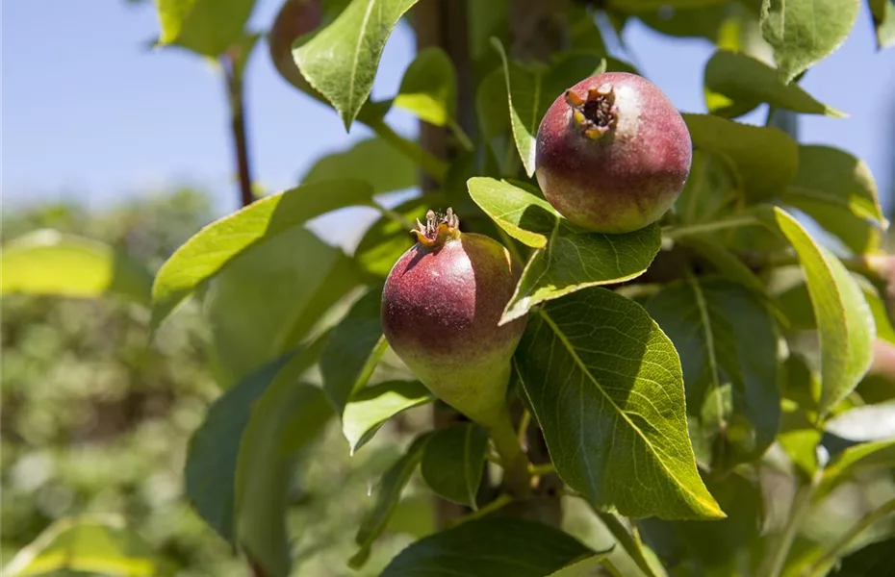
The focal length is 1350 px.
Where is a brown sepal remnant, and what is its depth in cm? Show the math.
Position in the image: (594, 111)
Endpoints: (571, 89), (608, 132)
Size in the image = √((608 − 571)² + (132 − 89)²) = 57 px
Physical size ≈ 1.0 cm
Distance = focal length × physical size / size in the image = 1350 × 1.0 / 57 = 23.7 cm
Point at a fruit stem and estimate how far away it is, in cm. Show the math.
Position in the image: (511, 455)
Endpoints: (501, 408), (524, 498)
Size in the image = √((524 − 501)² + (498 − 408)²) = 93 px
Physical size ≈ 2.2 cm
Distance = focal length × physical size / size in the image = 1350 × 2.2 / 93 = 31.9 cm
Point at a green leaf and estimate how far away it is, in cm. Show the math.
Position in the image: (613, 406)
Endpoints: (559, 300), (671, 517)
Size in the image = √((671 − 559)² + (517 − 300)²) = 244 px
Physical size ≈ 4.9 cm
Distance = focal length × physical size / size in the image = 1350 × 4.9 / 244 = 27.1 cm
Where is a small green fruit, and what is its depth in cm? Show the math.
Position in the image: (454, 316)
Endpoints: (429, 211), (481, 424)
Size in the image = √((481 − 429)² + (424 − 211)²) = 219 px
Physical size ≈ 4.2 cm
Distance = focal length × physical size / size in the image = 1350 × 4.2 / 219 = 25.9 cm
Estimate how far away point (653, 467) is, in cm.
26.4
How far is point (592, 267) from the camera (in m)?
0.253
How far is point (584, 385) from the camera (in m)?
0.274
